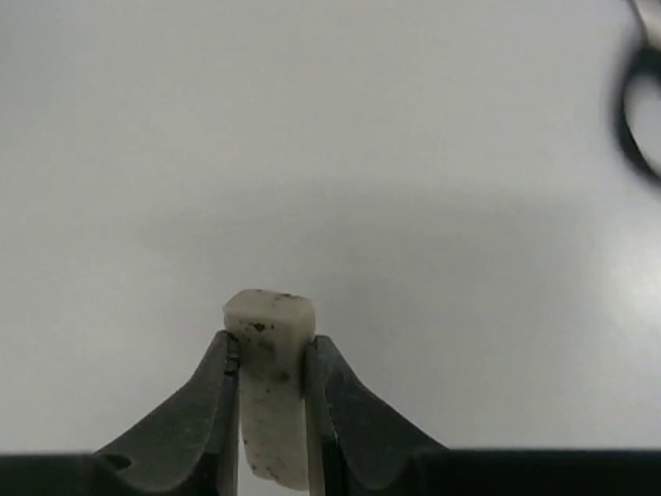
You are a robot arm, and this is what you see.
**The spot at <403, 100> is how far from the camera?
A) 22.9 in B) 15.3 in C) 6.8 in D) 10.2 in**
D)

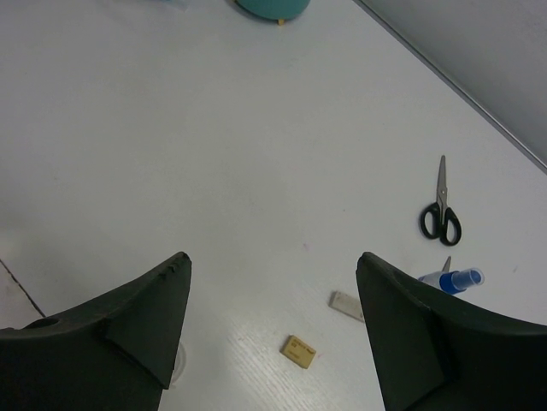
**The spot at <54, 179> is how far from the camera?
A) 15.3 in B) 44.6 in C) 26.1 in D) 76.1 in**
A)

